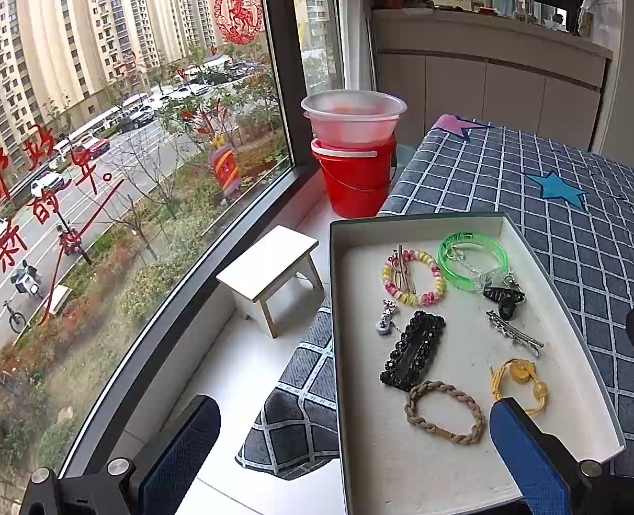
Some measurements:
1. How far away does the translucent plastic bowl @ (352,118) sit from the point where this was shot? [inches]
It's roughly 40.3 in from the lens.
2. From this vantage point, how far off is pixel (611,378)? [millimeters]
I'd say 187 mm.
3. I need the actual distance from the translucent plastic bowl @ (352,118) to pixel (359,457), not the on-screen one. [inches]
Roughly 40.7 in.
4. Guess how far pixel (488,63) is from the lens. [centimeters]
It's 113.3 cm away.
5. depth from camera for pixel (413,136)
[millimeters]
I'd estimate 1577 mm.
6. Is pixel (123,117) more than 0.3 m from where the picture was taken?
Yes.
